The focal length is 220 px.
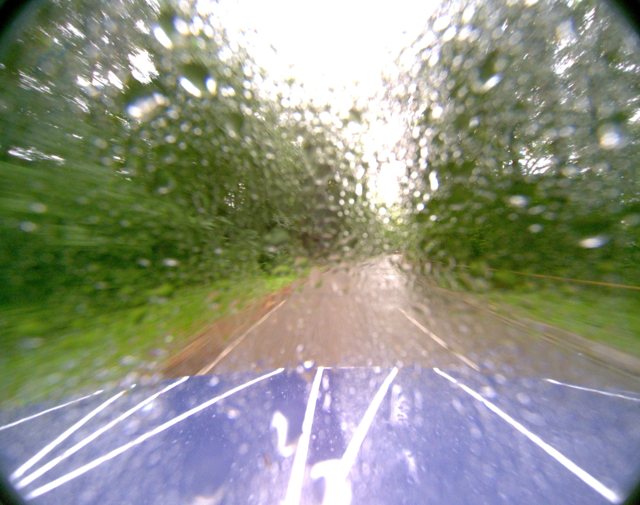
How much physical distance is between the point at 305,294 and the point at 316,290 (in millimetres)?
1130

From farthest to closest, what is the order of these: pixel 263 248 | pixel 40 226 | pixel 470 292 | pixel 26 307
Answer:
pixel 263 248
pixel 470 292
pixel 26 307
pixel 40 226

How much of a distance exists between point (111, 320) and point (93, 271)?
1216 millimetres

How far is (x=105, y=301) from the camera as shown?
561 cm

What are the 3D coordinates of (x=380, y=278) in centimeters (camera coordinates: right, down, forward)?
(346, 135, 1324)

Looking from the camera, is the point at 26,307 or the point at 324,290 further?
the point at 324,290

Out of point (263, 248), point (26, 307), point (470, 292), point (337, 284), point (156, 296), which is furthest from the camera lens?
point (263, 248)

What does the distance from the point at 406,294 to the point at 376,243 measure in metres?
66.2

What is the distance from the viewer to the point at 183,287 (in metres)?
7.99

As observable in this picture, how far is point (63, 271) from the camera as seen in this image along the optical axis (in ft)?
16.3

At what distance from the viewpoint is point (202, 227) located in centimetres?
672

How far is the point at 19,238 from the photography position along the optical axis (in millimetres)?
3554

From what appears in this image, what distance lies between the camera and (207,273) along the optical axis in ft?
32.3

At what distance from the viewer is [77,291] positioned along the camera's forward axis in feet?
15.1

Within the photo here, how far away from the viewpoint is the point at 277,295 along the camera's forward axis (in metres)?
8.78

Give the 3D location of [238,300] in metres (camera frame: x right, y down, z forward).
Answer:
(-2.39, 1.32, 6.46)

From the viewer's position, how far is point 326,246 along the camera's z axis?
36111mm

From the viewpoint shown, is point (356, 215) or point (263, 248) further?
point (356, 215)

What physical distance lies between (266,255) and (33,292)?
1018cm

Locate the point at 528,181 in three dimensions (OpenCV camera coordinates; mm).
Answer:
(14563, -5192, 15799)

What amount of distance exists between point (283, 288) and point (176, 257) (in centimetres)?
539

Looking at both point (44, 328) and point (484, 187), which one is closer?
point (44, 328)

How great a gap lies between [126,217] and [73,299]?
199 cm
